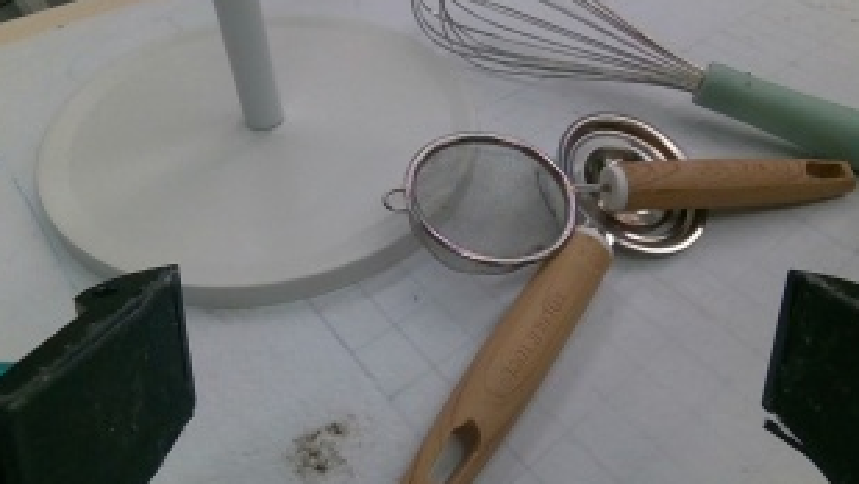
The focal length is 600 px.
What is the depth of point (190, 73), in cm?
32.0
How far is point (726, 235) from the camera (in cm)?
26.1
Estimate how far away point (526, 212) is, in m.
0.27
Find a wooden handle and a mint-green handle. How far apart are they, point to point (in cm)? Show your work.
Wooden handle: pixel (701, 182), depth ~ 25.0 cm
Mint-green handle: pixel (832, 129), depth ~ 28.2 cm
Offset across the image ~ 8.4 cm
Depth offset = 28.2 - 25.0 = 3.2 cm
Distance = sqrt(offset across the image**2 + depth offset**2) = sqrt(8.4**2 + 3.2**2) = 9.0 cm
